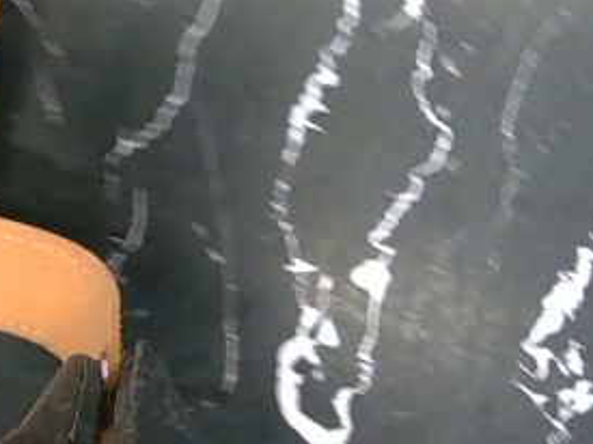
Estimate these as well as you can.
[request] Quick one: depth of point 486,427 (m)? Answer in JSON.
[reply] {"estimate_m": 0.212}
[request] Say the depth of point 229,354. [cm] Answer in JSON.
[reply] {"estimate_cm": 20.2}
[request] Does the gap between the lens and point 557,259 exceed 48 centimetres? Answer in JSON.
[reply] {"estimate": false}
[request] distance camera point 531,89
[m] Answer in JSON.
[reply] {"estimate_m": 0.195}
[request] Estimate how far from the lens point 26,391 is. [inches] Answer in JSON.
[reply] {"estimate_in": 7.9}
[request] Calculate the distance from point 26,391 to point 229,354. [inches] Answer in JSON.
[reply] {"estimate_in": 1.8}
